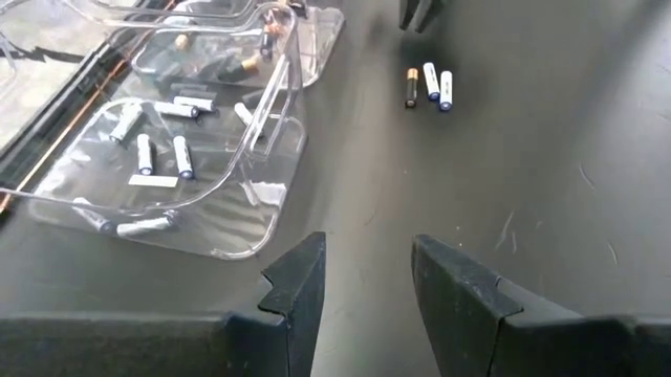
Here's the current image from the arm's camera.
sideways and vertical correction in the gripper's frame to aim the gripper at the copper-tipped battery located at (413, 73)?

6.1 cm right, 5.1 cm up

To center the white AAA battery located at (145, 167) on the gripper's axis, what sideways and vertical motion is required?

18.1 cm left, 2.5 cm down

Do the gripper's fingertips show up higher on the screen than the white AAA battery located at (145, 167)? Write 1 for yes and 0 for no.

0

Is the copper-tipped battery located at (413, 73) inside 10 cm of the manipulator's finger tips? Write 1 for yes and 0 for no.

0

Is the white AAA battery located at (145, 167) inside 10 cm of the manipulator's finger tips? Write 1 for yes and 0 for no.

0

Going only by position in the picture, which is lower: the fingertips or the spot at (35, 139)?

the fingertips

